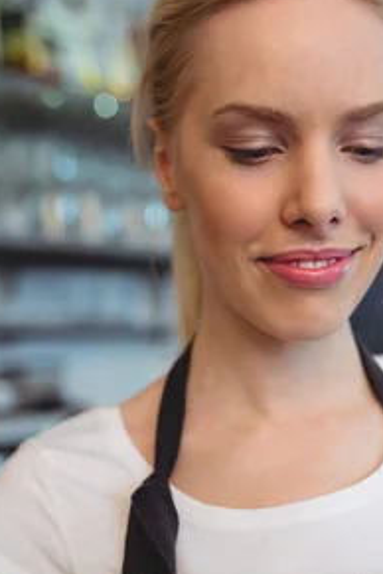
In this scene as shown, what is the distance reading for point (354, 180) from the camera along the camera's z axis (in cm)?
99

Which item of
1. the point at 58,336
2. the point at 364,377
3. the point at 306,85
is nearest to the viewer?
the point at 306,85

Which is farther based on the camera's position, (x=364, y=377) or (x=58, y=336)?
(x=58, y=336)

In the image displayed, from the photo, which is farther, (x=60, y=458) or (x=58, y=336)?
(x=58, y=336)

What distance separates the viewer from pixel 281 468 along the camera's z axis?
3.47ft

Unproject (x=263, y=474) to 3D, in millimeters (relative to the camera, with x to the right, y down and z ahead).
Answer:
(66, 172, 1054)

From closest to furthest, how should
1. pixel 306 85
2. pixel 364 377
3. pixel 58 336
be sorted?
1. pixel 306 85
2. pixel 364 377
3. pixel 58 336

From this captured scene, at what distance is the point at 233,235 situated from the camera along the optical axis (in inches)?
39.1

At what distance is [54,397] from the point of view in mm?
3525

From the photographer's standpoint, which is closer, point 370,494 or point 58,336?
point 370,494

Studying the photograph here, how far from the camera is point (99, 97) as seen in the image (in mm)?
3554

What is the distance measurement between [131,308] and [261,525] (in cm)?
297

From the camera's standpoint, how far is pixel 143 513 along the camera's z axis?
1013 mm

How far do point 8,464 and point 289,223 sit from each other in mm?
350

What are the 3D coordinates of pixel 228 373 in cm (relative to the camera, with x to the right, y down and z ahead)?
(4, 8, 112)

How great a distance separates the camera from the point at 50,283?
3894mm

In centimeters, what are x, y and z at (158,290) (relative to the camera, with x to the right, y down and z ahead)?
(-11, 2, 408)

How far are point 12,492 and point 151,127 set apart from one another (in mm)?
401

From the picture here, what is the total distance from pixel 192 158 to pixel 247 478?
0.96ft

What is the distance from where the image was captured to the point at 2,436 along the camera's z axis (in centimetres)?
322

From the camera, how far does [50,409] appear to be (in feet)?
11.4

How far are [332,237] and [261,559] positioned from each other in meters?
0.28

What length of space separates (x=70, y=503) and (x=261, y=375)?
0.22 meters
